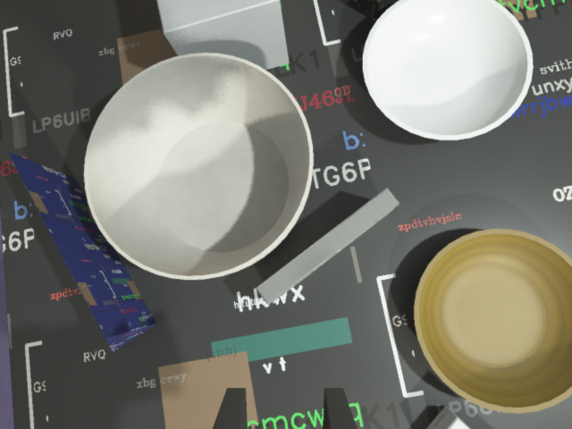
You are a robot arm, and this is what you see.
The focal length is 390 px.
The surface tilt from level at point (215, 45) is 90°.
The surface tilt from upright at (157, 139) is 23°.
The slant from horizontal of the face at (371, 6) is 90°.
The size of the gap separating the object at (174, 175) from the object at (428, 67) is 5.2 centimeters.
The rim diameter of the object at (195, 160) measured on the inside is 12.7 centimeters.
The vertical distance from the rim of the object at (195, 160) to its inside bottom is 5.8 centimeters.
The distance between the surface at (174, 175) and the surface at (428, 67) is 19.5 centimeters.
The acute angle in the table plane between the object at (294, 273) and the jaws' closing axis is 37°.
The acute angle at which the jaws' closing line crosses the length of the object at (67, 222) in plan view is 57°.
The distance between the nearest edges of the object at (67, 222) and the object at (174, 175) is 2.3 centimeters.
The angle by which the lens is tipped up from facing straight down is 10°.
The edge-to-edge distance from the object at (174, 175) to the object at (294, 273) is 1.1 centimeters.
